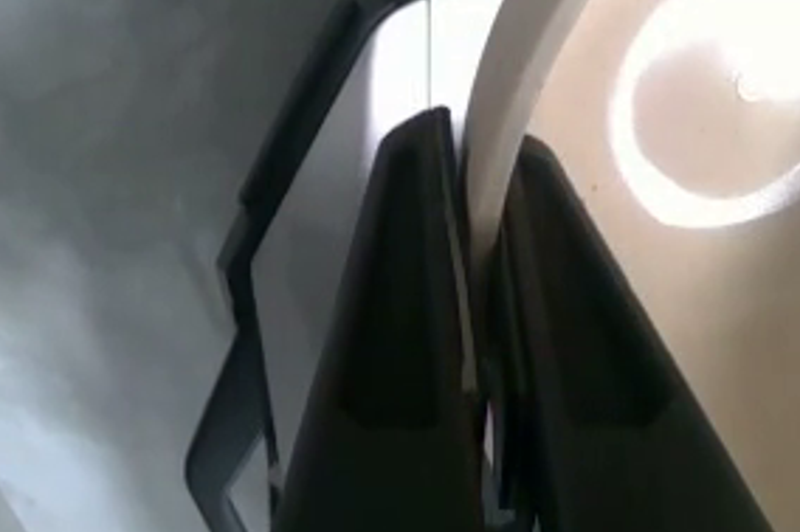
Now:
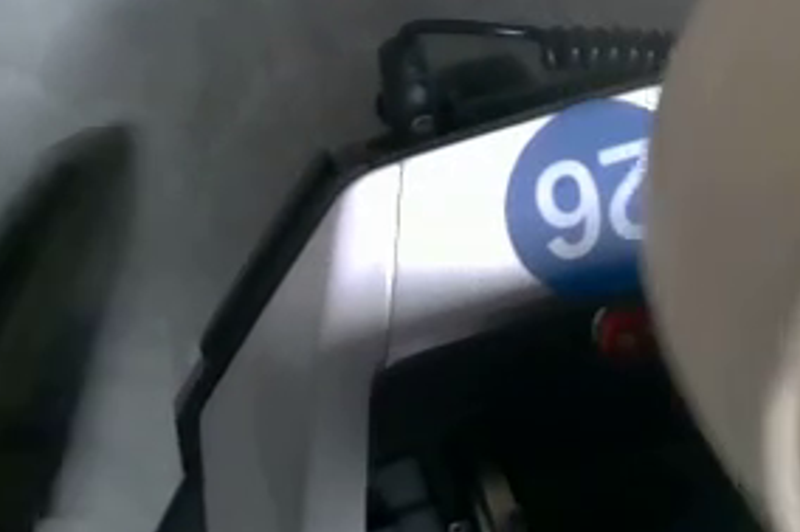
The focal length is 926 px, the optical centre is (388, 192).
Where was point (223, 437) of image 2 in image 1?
[274, 286]
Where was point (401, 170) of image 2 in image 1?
[428, 4]
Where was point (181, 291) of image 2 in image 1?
[194, 171]
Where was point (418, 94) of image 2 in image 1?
out of view
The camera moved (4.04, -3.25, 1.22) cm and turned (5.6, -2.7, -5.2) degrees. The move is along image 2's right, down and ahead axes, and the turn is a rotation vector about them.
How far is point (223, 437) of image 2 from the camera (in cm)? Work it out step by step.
In image 1: (274, 286)
Lens distortion: small
Corrected for the turn = (274, 286) rotated by (-5.6, 2.7, 5.2) degrees = (304, 369)
Disparity in x = 304 − 223 = 81 px
Pixels from centre = 304 − 388 = -84 px
Depth = (focal length × move right − pixels from centre × move ahead) ÷ disparity = (926 × 4.04 − (-84) × 1.22) ÷ 81 = (3741.04 − (-102.48)) ÷ 81 = 3843.52 ÷ 81 = 47.5 cm
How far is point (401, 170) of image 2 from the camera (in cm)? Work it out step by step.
In image 1: (428, 4)
Lens distortion: small
Corrected for the turn = (428, 4) rotated by (-5.6, 2.7, 5.2) degrees = (484, 102)
Disparity in x = 484 − 401 = 83 px
Pixels from centre = 484 − 388 = 96 px
Depth = (focal length × move right − pixels from centre × move ahead) ÷ disparity = (926 × 4.04 − 96 × 1.22) ÷ 83 = (3741.04 − 117.12) ÷ 83 = 3623.92 ÷ 83 = 43.7 cm
